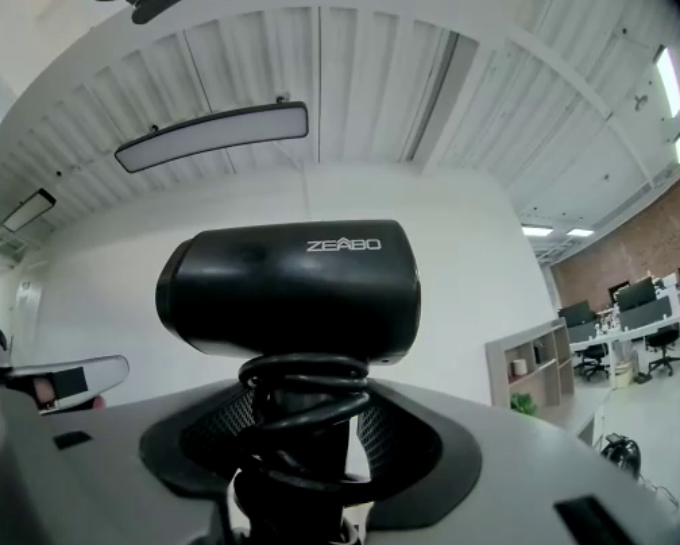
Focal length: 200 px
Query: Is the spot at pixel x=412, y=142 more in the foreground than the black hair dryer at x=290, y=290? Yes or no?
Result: No.
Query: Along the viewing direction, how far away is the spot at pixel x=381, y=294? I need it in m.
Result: 0.082 m.
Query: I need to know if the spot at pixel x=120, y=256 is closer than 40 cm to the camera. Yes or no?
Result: No.
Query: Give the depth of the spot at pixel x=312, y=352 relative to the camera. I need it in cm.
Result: 8.5 cm.
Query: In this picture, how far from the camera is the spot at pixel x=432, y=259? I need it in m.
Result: 1.320 m.
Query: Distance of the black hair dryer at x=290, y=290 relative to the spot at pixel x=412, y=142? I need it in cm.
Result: 186.9 cm.
